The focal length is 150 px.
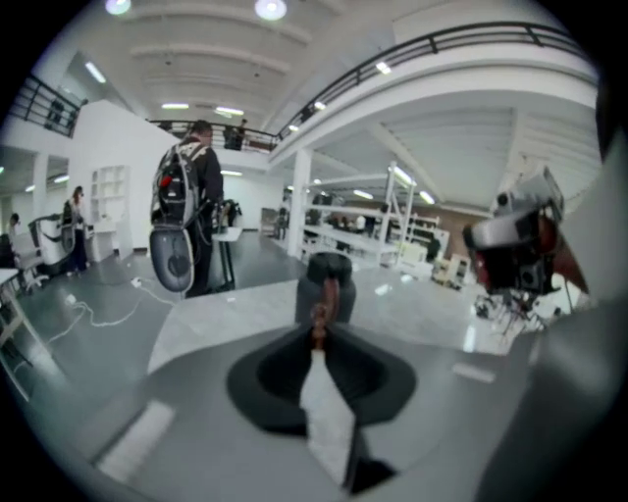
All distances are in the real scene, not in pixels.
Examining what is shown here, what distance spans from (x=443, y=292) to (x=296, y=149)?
3403 millimetres

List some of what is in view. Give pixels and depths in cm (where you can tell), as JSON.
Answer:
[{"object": "person", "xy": [201, 176], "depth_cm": 73.6}, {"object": "spoon", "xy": [317, 322]}]

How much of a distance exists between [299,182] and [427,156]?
2.668 metres

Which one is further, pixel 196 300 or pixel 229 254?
pixel 229 254

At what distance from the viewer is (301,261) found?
126.44 inches

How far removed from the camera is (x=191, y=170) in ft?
2.126

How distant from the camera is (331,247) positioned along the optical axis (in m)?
3.092

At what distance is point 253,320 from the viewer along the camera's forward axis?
0.371 meters

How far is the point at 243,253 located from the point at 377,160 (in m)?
3.880

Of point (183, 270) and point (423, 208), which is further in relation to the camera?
point (423, 208)

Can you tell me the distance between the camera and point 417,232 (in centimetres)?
525.4

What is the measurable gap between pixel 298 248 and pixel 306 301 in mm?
3021

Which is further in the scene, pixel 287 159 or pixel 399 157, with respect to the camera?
pixel 287 159

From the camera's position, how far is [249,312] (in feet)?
1.303

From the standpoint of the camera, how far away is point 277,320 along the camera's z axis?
1.266 feet

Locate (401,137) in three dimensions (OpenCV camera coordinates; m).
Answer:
(1.495, -1.953, 1.931)

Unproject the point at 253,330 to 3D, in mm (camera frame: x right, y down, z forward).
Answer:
(-154, 202, 334)

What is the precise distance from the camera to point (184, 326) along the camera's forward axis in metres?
0.291
